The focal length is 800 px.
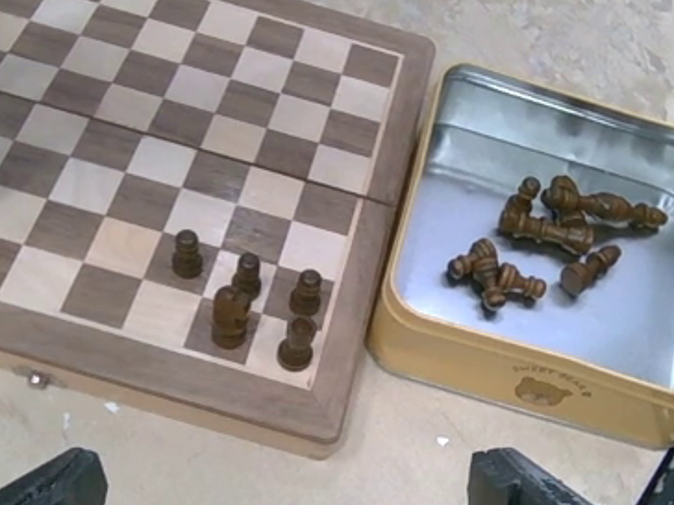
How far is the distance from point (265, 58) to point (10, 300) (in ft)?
0.702

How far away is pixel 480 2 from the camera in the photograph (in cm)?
60.1

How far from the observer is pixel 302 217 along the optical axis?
1.413 feet

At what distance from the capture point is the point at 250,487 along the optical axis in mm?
368

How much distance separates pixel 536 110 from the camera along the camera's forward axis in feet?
1.592

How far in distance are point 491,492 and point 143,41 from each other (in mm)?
410

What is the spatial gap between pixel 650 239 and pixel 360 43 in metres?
0.219

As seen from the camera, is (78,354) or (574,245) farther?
(574,245)

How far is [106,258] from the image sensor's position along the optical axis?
1.303 ft

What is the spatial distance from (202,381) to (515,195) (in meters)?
0.234

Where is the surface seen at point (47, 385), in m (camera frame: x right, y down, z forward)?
(-0.140, 0.065, 0.379)

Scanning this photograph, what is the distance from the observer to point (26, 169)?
41.9cm

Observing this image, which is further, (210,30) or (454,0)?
(454,0)

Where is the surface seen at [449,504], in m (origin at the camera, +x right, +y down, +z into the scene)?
(0.055, 0.124, 0.380)

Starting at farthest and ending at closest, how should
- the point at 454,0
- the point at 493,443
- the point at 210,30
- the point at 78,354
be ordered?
the point at 454,0
the point at 210,30
the point at 493,443
the point at 78,354

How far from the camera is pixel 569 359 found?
370mm

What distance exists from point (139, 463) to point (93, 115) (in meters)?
0.196

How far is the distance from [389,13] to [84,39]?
0.214m

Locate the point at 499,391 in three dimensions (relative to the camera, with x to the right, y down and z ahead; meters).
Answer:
(0.083, 0.072, 0.404)

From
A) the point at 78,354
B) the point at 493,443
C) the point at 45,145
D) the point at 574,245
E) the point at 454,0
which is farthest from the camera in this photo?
the point at 454,0

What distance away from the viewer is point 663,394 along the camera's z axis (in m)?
0.372

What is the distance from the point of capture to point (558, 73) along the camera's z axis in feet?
1.876

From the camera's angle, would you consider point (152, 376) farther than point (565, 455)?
No
